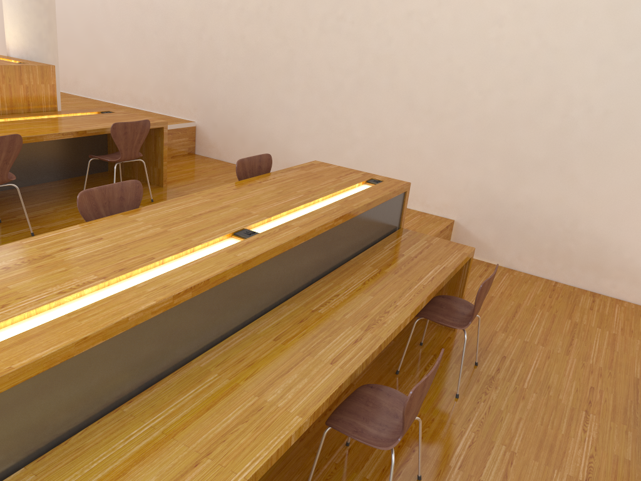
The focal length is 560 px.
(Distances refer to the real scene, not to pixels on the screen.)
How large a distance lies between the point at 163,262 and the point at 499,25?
12.0 ft

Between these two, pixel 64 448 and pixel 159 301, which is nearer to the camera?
pixel 64 448

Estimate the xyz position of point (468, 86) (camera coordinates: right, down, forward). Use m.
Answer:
(1.28, -1.33, 4.79)

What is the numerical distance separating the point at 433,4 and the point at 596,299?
2.83 metres

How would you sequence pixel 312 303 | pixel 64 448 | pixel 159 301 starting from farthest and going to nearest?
pixel 312 303
pixel 159 301
pixel 64 448

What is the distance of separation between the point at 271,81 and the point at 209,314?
13.5ft

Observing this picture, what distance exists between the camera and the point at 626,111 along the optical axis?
427cm

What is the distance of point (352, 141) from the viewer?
5.47m

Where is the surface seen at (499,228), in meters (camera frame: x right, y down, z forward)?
(1.60, -0.11, 4.98)

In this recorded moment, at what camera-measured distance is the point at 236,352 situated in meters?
2.17

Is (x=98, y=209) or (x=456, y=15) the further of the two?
(x=456, y=15)

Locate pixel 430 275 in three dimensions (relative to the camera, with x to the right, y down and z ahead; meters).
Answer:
(0.62, 0.20, 3.10)

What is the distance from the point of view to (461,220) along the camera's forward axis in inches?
202

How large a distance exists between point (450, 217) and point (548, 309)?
128 centimetres

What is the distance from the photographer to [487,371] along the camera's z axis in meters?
3.36

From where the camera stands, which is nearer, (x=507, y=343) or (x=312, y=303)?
(x=312, y=303)

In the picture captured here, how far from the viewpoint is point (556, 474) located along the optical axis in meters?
2.59

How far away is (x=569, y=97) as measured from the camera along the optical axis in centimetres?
443

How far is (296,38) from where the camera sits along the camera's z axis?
5491mm

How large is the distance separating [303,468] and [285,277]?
850 mm

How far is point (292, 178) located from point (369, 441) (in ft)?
6.19

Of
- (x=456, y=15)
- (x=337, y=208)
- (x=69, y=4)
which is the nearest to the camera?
(x=337, y=208)

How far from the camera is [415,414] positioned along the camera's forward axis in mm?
2164
